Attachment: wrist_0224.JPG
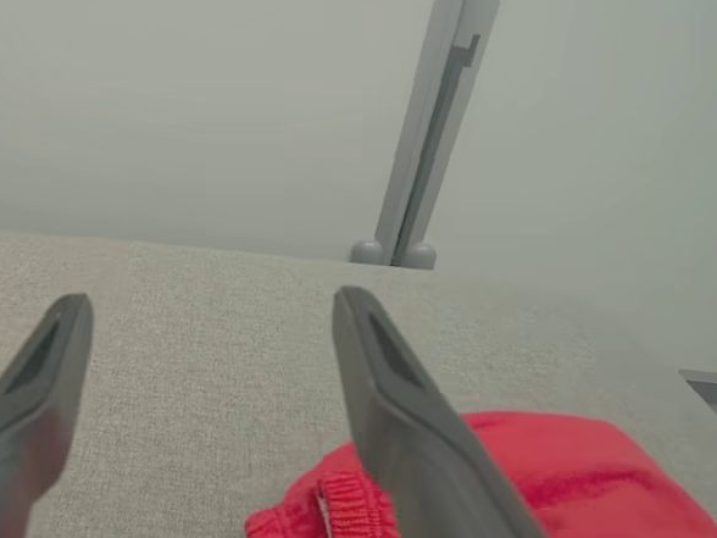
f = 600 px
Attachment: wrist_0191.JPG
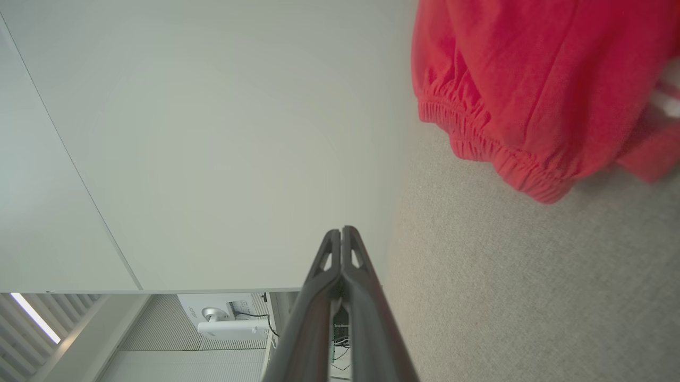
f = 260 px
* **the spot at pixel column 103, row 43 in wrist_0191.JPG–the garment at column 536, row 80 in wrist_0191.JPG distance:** 764 millimetres
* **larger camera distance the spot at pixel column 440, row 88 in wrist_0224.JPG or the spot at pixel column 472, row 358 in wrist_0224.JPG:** the spot at pixel column 440, row 88 in wrist_0224.JPG
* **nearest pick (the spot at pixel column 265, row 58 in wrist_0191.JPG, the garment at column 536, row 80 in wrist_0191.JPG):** the garment at column 536, row 80 in wrist_0191.JPG
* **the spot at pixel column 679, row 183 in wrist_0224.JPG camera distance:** 841 millimetres
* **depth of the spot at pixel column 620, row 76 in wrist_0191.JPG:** 87 millimetres
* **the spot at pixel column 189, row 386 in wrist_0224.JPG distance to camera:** 317 millimetres
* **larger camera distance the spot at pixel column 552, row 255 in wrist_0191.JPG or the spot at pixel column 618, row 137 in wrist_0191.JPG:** the spot at pixel column 552, row 255 in wrist_0191.JPG
